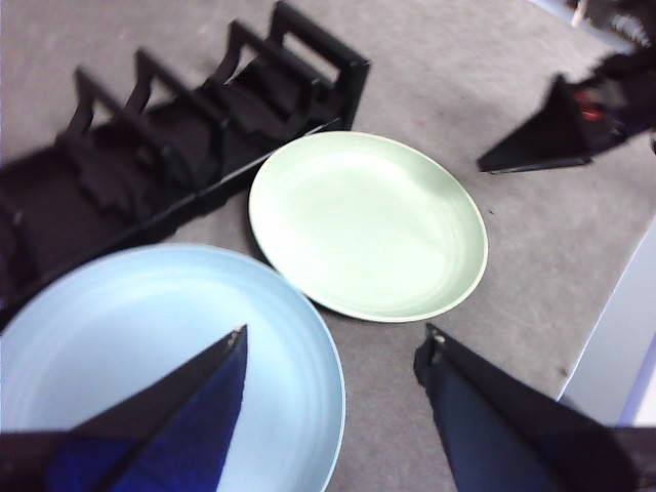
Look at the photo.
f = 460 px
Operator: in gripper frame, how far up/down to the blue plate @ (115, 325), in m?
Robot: Down 0.085 meters.
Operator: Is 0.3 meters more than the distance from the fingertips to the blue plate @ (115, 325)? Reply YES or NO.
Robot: YES
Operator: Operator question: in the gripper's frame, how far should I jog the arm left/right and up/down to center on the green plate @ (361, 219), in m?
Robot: Right 0.022 meters, down 0.048 meters.
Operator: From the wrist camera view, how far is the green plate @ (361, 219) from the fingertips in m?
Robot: About 0.278 meters.
